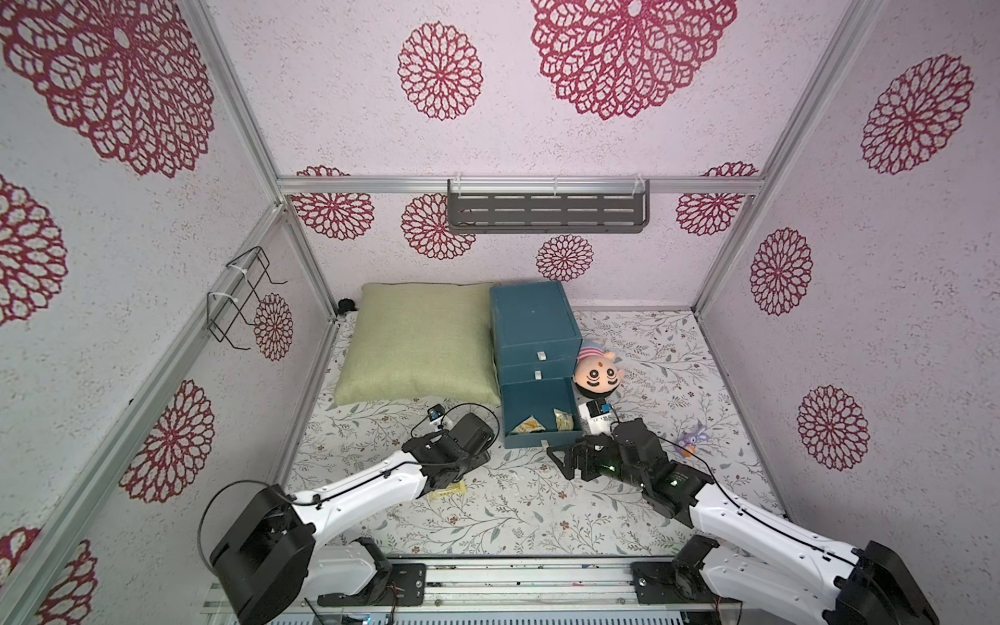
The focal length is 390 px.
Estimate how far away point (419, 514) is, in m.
0.85
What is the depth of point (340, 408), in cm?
101.3
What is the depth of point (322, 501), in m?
0.46
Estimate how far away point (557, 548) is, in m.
0.80
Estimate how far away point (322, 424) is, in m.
0.99
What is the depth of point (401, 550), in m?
0.80
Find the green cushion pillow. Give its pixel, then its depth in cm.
(442, 347), 97.5 cm
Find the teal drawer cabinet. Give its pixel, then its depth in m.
(537, 331), 0.892 m
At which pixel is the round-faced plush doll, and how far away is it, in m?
(597, 375), 0.974 m
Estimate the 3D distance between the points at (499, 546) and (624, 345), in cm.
66.0
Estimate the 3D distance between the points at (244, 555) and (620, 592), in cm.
65.4
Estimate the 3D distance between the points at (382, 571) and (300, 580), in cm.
23.4
